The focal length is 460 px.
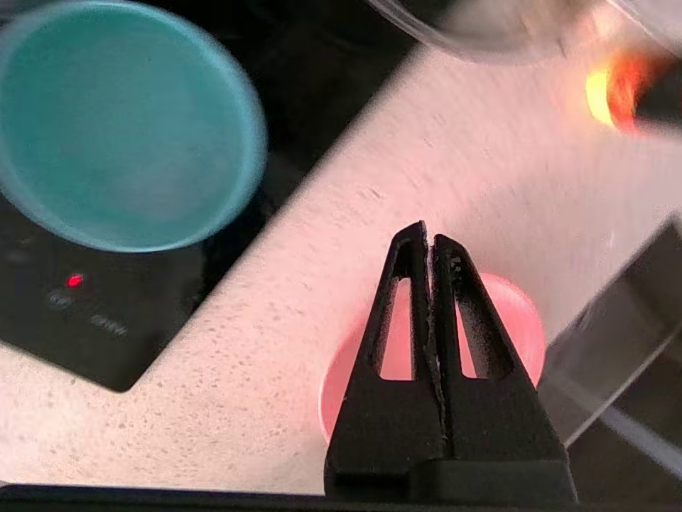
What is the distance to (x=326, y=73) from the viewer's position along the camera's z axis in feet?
0.97

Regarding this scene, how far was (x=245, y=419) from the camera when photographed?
0.37m

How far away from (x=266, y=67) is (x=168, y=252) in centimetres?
13.1

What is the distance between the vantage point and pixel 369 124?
0.31 meters

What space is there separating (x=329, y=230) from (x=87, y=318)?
0.17m

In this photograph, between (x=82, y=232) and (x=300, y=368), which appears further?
(x=300, y=368)

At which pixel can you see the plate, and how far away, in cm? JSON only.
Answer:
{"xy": [523, 320], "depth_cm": 38.9}

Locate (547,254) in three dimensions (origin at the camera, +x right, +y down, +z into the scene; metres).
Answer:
(0.185, -0.001, 0.399)

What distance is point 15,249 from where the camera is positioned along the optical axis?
0.919 ft

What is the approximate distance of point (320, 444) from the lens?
0.40 metres

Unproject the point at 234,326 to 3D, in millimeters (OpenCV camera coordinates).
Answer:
(-75, 51, 337)

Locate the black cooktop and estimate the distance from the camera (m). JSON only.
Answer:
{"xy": [30, 306], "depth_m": 0.293}

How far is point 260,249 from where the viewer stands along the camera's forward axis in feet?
1.06

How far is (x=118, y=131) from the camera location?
27.3 centimetres

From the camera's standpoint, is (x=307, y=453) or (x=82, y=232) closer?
(x=82, y=232)

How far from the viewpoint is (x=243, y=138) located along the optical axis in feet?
0.91

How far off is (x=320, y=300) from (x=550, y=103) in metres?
0.23

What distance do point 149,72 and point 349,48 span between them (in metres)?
0.12

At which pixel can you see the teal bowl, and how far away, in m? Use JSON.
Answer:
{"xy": [115, 120], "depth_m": 0.271}
